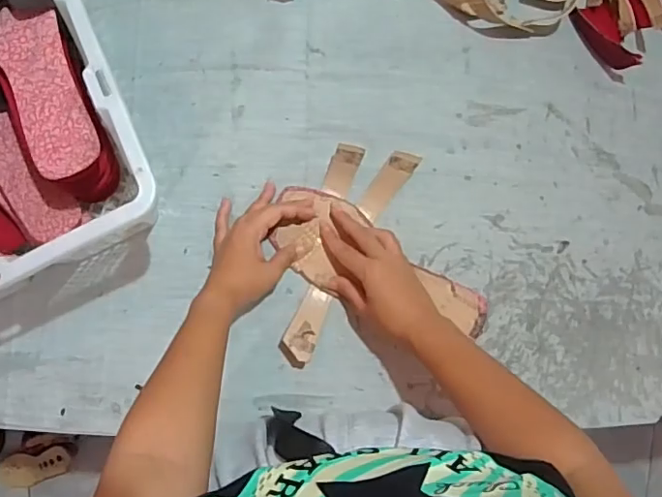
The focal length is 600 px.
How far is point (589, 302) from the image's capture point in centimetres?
60.9

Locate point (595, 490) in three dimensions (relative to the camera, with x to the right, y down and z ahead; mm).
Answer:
(168, 145, 321)

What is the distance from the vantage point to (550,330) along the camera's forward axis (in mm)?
605

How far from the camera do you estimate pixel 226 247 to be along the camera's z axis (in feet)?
1.75

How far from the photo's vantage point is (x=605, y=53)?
623 millimetres

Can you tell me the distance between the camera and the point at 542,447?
381mm

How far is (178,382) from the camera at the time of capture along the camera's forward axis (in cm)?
40.9

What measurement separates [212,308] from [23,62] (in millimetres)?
266

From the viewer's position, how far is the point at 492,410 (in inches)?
16.84

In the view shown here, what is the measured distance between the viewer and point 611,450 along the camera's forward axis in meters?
1.40

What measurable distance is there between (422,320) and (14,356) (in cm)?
41.5

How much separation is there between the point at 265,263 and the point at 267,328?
0.246 ft

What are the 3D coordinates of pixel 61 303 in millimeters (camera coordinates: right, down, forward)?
(-277, 55, 569)

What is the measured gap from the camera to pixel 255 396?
564 millimetres

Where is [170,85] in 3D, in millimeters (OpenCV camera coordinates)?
(-167, -176, 603)
